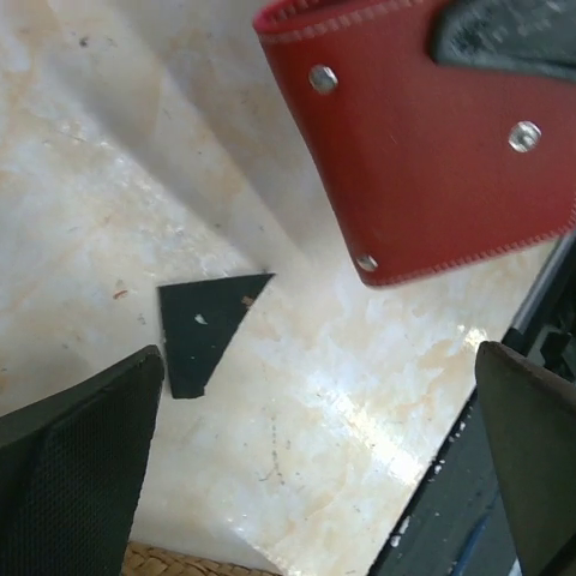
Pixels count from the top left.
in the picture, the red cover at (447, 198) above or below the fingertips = above
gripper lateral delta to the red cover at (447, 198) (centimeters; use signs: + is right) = 4.0
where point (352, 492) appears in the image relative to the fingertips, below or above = below
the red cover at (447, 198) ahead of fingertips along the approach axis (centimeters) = 5.0
